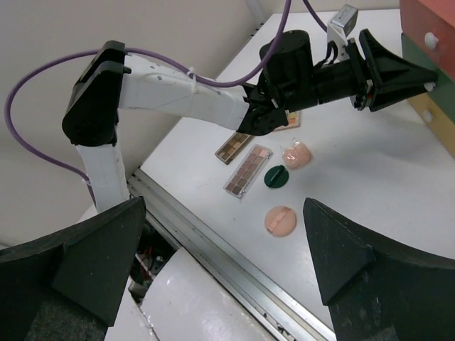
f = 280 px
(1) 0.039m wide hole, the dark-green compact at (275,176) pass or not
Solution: no
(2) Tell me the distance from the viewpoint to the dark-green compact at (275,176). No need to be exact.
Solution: 57cm
